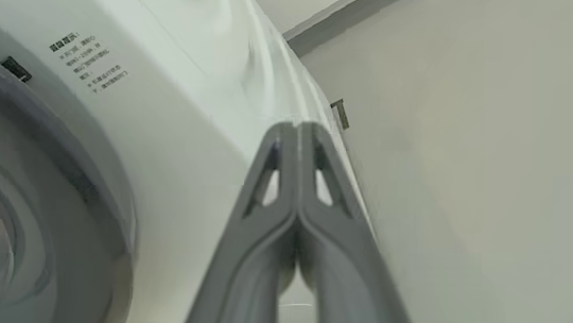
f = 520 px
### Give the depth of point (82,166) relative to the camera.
approx. 12.7 inches

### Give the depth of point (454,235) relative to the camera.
approx. 23.0 inches

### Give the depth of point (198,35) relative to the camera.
approx. 17.1 inches

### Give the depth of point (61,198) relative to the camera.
approx. 13.3 inches

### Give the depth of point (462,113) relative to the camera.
approx. 27.5 inches

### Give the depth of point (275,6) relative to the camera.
approx. 36.0 inches

